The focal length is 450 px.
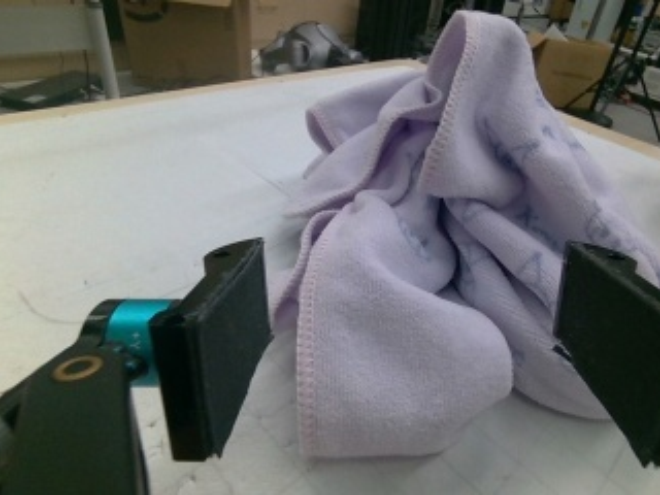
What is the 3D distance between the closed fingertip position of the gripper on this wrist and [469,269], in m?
0.075

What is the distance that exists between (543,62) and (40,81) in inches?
97.90

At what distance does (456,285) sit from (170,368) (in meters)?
0.139

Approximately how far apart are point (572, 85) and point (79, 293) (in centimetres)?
283.3

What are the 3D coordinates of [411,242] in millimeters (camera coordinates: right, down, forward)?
(32, -2, 172)

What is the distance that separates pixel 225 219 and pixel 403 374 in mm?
157

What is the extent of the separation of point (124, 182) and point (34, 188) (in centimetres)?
4.7

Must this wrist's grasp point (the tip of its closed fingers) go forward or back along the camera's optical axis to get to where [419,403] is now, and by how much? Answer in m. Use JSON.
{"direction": "forward", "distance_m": 0.024}

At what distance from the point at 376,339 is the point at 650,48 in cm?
349.3

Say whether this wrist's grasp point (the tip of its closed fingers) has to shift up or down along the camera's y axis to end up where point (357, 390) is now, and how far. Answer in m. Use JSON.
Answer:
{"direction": "down", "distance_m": 0.036}

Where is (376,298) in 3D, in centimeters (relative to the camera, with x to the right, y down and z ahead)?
(1.4, 1.5, 13.5)

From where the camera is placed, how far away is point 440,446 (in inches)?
5.77

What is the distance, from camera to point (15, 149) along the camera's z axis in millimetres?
310

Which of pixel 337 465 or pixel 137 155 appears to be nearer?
pixel 337 465

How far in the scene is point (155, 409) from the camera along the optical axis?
161 millimetres

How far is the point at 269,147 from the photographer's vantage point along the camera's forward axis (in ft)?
1.122

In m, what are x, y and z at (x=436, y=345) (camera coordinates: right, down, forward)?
(0.033, 0.030, 0.135)

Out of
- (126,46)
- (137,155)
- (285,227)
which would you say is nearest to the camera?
(285,227)

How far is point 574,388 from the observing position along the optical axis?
15.7 centimetres

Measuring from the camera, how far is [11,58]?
2029 mm

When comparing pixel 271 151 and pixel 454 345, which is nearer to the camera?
pixel 454 345

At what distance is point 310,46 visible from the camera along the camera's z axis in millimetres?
2380

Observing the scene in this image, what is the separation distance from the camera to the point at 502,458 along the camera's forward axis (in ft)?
0.502

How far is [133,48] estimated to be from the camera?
2.137 meters

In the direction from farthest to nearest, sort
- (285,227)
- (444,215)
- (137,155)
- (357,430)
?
(137,155) > (285,227) > (444,215) > (357,430)

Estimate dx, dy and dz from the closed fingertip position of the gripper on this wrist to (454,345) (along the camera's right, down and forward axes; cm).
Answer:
(2.0, 2.3, 2.6)

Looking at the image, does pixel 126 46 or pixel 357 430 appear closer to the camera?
pixel 357 430
